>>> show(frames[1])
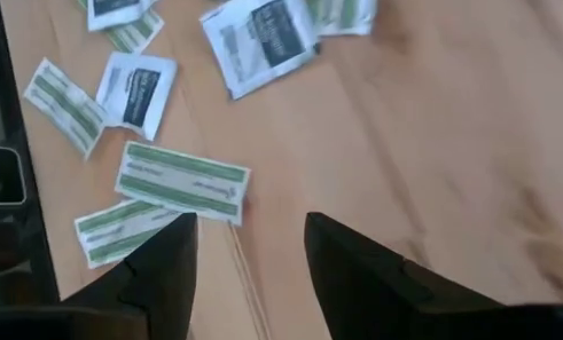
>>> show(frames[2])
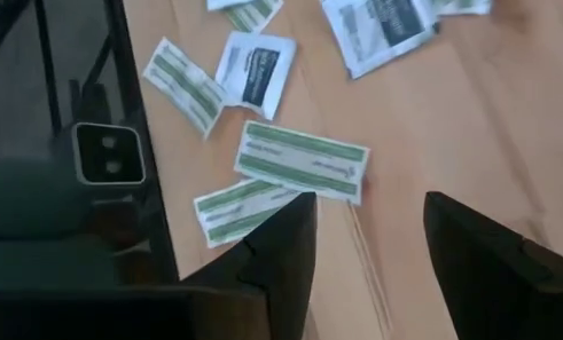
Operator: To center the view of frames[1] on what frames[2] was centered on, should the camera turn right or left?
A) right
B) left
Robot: B)
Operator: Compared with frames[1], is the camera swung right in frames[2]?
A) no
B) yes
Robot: A)
